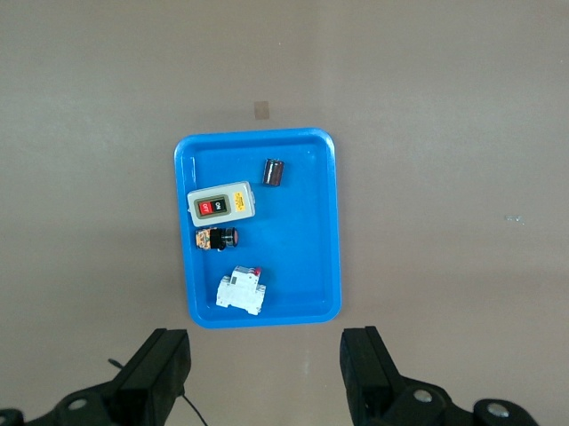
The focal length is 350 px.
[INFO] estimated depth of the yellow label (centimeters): 54.7
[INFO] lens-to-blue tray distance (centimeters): 60.5
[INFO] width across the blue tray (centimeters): 26.1
